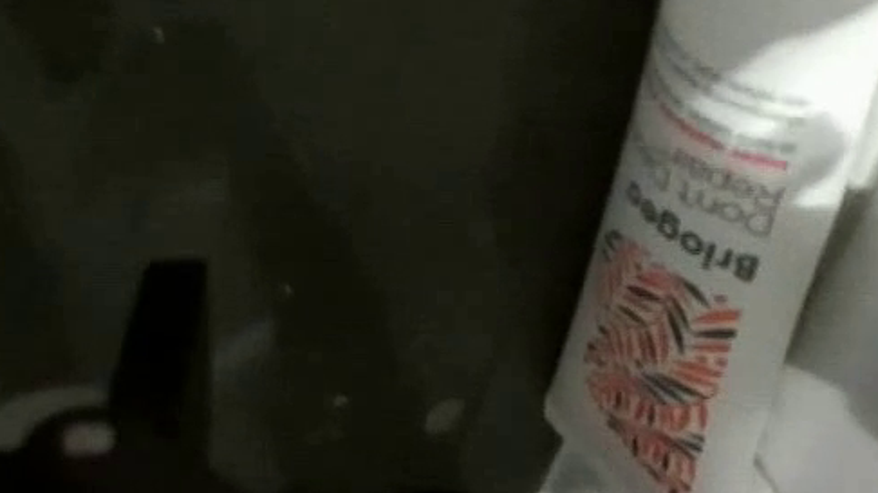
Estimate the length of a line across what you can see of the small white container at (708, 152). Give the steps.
Actual size ≈ 2.8 cm
Edges: (633, 126), (841, 199)
Size in pixels = √((841 - 633)² + (199 - 126)²) = 220 px
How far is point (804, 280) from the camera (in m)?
0.179
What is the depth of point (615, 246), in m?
0.195
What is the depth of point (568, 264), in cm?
22.0
